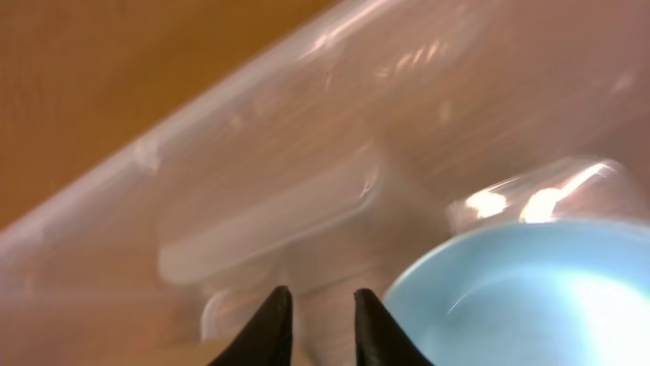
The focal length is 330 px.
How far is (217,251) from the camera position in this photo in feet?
0.785

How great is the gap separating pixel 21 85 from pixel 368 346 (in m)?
0.271

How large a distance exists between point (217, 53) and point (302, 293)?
178mm

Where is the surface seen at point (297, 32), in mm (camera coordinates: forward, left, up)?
(238, 21, 110)

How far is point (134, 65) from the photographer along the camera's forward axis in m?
0.224

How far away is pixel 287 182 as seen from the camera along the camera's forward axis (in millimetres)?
225

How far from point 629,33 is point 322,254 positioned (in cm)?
19.0

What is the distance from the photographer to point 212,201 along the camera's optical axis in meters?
0.253

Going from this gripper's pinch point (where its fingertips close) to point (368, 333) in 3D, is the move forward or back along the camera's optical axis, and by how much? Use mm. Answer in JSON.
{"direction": "back", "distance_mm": 26}

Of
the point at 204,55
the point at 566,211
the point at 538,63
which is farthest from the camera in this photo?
the point at 204,55

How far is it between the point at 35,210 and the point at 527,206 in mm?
416

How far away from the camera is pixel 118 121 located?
0.255 metres

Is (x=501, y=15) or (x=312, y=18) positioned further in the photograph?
(x=312, y=18)

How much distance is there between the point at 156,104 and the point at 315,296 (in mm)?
188

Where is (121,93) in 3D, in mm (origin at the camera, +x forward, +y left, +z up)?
(236, 148, 66)

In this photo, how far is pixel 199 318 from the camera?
9.20 inches

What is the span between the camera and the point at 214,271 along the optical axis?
9.30 inches

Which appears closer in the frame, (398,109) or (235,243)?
(398,109)

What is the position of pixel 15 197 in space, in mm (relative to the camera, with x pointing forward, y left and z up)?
(295, 280, -12)

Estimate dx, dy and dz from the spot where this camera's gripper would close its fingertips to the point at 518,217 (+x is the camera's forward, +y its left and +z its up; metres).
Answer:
(0.062, -0.093, 0.018)

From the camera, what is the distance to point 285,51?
248mm

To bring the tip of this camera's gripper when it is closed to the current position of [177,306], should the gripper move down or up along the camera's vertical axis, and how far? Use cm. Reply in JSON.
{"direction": "down", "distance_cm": 5.8}

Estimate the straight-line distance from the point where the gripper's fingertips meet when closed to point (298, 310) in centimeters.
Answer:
11.2

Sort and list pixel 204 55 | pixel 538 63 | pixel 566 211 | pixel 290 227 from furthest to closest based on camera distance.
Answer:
pixel 204 55 → pixel 290 227 → pixel 538 63 → pixel 566 211

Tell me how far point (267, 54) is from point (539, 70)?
0.583 feet

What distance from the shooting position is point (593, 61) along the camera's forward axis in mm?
158

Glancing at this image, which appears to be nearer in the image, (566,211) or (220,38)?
(566,211)
